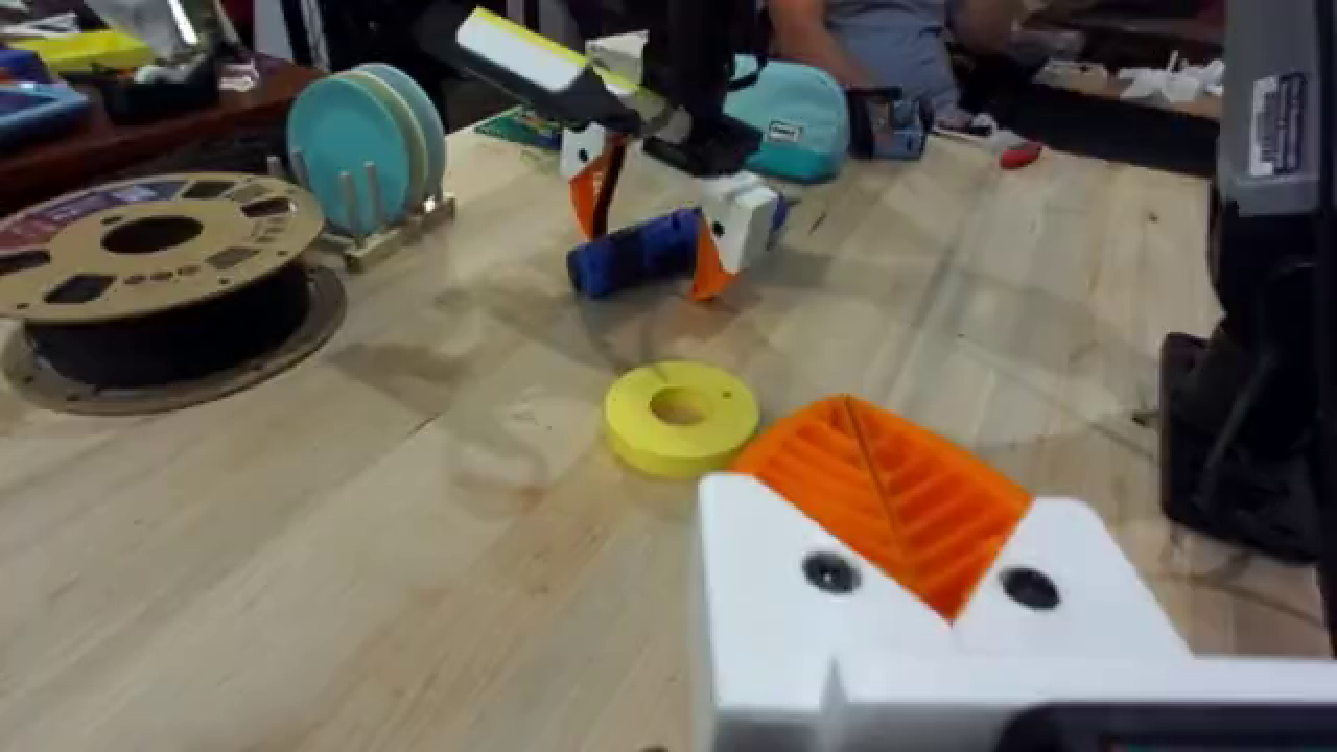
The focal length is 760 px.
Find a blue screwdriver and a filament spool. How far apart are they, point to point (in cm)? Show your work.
Blue screwdriver: pixel (638, 251), depth ≈ 56.0 cm
Filament spool: pixel (147, 260), depth ≈ 44.5 cm
Difference in the image plane ≈ 28.5 cm
Depth difference = 56.0 - 44.5 = 11.5 cm
Straight-line distance = √(difference in the image plane² + depth difference²) = √(28.5² + 11.5²) = 30.7 cm
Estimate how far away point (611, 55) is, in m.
0.967
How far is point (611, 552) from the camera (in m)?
0.366
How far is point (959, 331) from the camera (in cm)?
54.2
